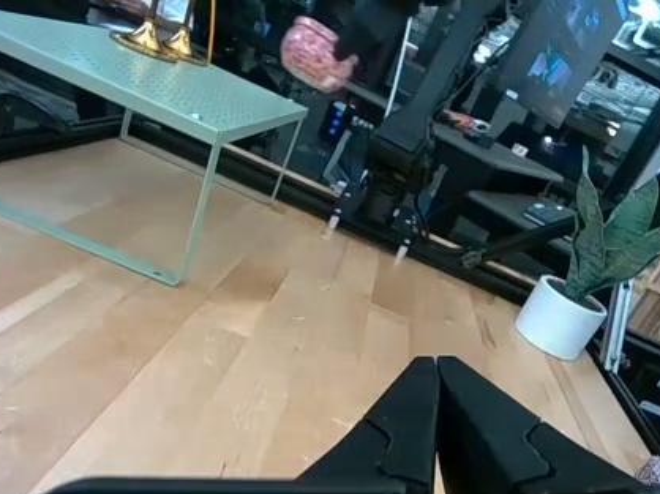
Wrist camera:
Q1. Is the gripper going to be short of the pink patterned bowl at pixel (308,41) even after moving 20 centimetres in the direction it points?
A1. Yes.

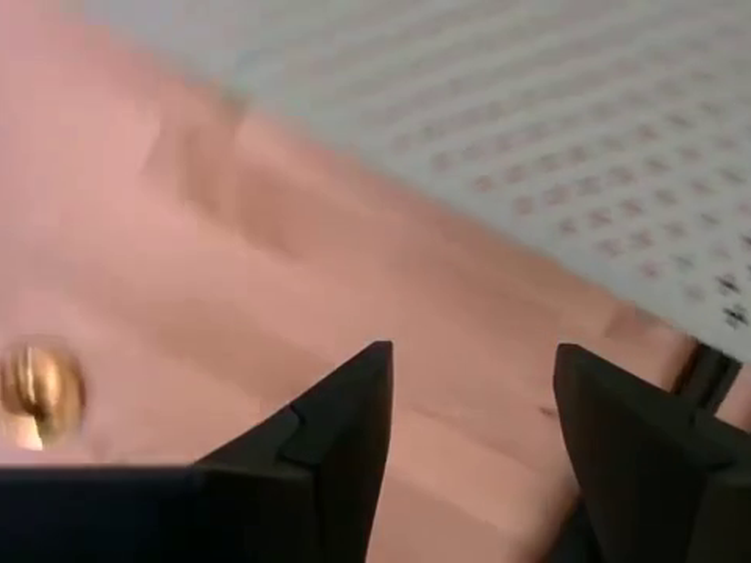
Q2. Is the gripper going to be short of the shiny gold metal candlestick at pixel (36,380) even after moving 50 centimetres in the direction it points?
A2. No.

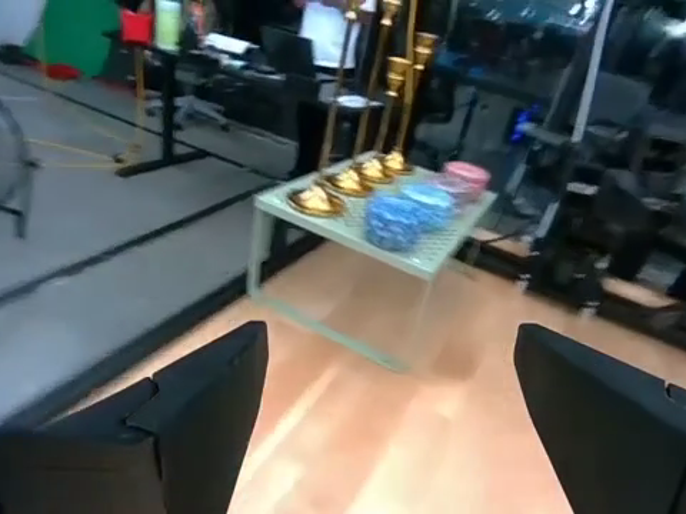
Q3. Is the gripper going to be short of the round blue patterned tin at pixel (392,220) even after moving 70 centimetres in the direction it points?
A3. No.

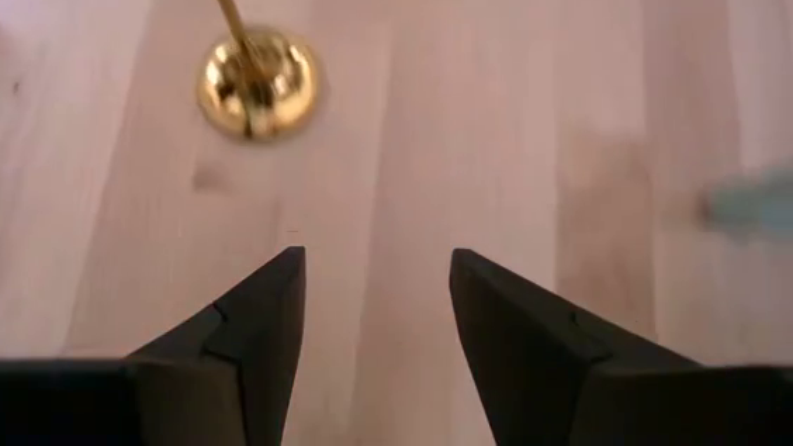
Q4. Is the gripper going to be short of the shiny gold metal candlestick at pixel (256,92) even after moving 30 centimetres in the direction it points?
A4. No.

